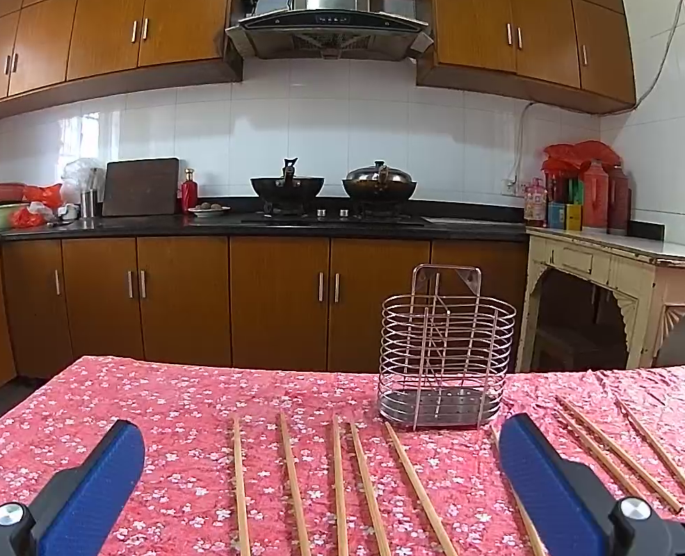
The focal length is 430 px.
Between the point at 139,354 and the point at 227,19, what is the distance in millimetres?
1488

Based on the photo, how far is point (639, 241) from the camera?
1262 millimetres

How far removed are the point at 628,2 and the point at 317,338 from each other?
7.785 ft

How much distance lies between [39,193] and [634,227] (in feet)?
10.150

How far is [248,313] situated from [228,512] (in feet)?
4.377

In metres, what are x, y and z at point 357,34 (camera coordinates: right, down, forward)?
(0.075, -1.048, 1.634)

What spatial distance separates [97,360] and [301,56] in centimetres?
186.0

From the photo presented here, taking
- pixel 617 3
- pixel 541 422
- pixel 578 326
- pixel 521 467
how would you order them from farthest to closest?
pixel 617 3, pixel 578 326, pixel 541 422, pixel 521 467

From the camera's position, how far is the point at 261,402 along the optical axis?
1.602ft

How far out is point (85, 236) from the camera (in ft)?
4.958

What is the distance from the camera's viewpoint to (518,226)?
6.053ft

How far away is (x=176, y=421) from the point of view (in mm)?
426

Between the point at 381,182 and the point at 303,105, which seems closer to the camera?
the point at 381,182

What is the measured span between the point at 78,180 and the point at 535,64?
7.645ft

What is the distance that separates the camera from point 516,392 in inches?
20.97

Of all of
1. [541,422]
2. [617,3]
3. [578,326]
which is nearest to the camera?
[541,422]

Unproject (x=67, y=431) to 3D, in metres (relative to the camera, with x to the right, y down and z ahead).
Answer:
(-0.293, 0.161, 0.369)

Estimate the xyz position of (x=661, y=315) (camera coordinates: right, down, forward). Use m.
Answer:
(0.769, 0.078, 0.823)

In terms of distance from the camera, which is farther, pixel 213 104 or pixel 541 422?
pixel 213 104

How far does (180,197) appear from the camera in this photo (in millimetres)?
2004

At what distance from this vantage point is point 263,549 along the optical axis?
25.8 centimetres

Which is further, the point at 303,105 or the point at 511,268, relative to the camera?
the point at 303,105

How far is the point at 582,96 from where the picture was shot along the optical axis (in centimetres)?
177.8
